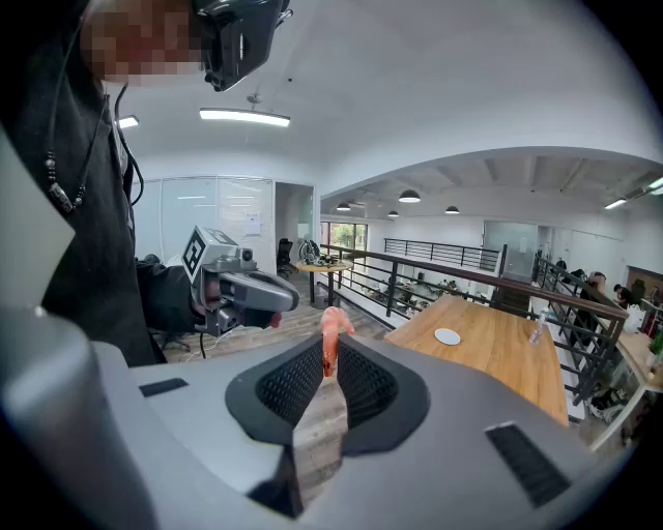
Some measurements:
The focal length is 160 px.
So how far is the spot at <357, 170> from the spot at <337, 282> in cm?

It's about 192 centimeters.

How much is the distance from the spot at <282, 162> to the spot at <471, 303> in cm?

Roughly 321 centimeters in a straight line.

Determine whether the spot at <263, 183> is positioned farther from the camera than the spot at <471, 303>.

Yes

How far is the spot at <420, 144> to the spot at <263, 183> in cm?

Close to 234 centimeters.

Give me the depth of the spot at <357, 170>. Use cm.

I'd estimate 203 centimeters.

Give me the range from the camera to the spot at <337, 282>. Use cm.

292 centimeters, roughly.

